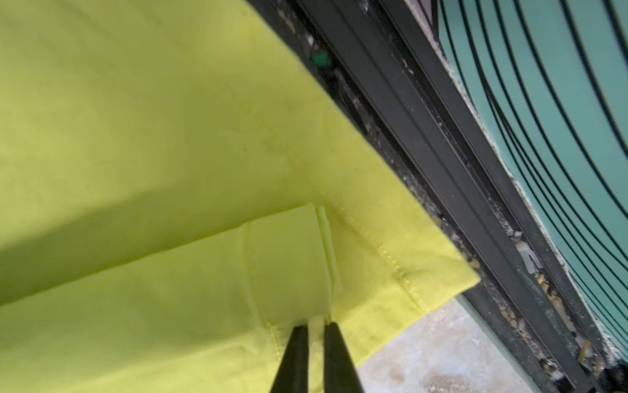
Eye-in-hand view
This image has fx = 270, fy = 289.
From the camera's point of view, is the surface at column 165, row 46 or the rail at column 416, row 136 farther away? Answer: rail at column 416, row 136
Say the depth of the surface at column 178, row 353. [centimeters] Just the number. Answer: 10.6
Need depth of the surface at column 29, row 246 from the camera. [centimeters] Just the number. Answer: 8.2
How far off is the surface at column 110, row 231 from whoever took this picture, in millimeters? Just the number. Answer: 90
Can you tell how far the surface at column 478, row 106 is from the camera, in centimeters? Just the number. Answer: 13.1
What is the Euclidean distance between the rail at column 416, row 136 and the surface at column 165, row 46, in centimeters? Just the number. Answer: 10.3
